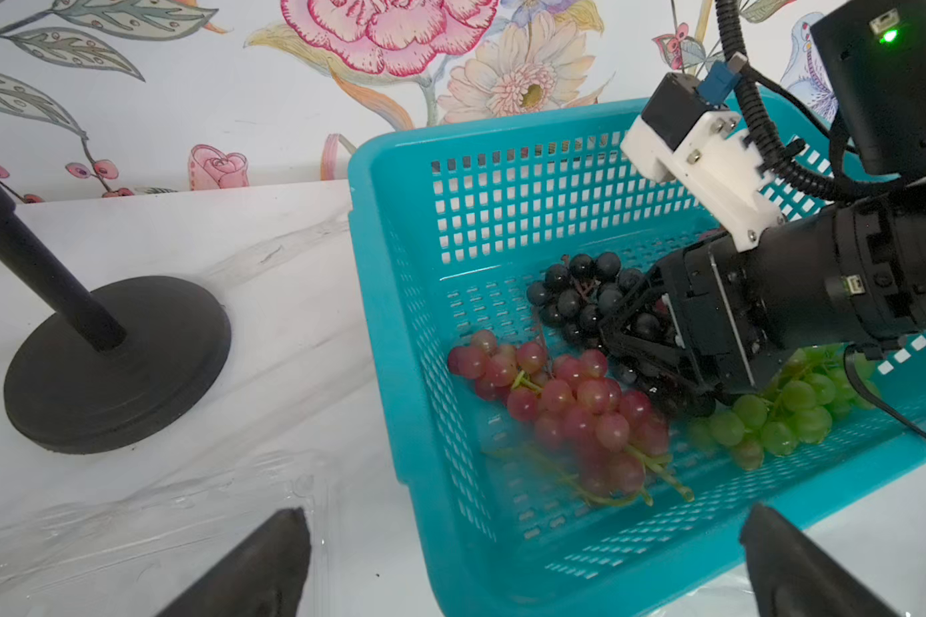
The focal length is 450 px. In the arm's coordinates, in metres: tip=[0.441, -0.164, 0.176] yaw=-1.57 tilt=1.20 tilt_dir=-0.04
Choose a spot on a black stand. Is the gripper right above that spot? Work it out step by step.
Black stand: pixel (127, 353)
Spot straight below the gripper: (509, 593)
Error right in the image ≈ -0.223 m
Error up in the image ≈ 0.122 m
Image right, in the arm's axes = (cos(yaw), sin(yaw)) = (cos(-1.57), sin(-1.57)) = (0.001, -1.000)
Image up, in the arm's axes = (-sin(yaw), cos(yaw)) = (1.000, 0.001)
Move = error right × image right + error up × image up = -0.223 × (0.001, -1.000) + 0.122 × (1.000, 0.001) = (0.122, 0.223) m
New position = tip + move = (0.441, -0.164) + (0.122, 0.223) = (0.563, 0.059) m
Length of the move = √(0.122² + 0.223²) = 0.254 m
Lined up (within 0.02 m)? 0.254 ≥ 0.02, so no
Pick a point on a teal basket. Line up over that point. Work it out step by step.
Teal basket: pixel (487, 198)
Spot straight below the gripper: (509, 593)
Error right in the image ≈ -0.018 m
Error up in the image ≈ 0.222 m
Image right, in the arm's axes = (cos(yaw), sin(yaw)) = (cos(-1.57), sin(-1.57)) = (0.001, -1.000)
Image up, in the arm's axes = (-sin(yaw), cos(yaw)) = (1.000, 0.001)
Move = error right × image right + error up × image up = -0.018 × (0.001, -1.000) + 0.222 × (1.000, 0.001) = (0.222, 0.018) m
New position = tip + move = (0.441, -0.164) + (0.222, 0.018) = (0.663, -0.146) m
Length of the move = √(0.222² + 0.018²) = 0.223 m
Lined up already (within 0.02 m)? 0.223 ≥ 0.02, so no
